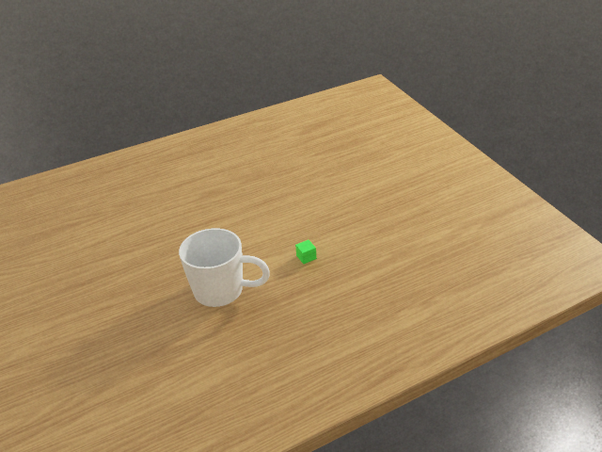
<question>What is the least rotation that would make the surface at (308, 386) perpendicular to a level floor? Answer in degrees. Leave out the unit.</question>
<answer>90</answer>
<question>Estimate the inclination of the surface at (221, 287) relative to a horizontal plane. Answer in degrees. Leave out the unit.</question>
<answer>84</answer>
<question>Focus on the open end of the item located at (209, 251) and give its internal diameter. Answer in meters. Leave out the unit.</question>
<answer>0.083</answer>
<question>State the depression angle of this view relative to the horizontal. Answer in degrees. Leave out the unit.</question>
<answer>39</answer>
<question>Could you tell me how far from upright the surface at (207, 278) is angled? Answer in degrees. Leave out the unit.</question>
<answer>4</answer>
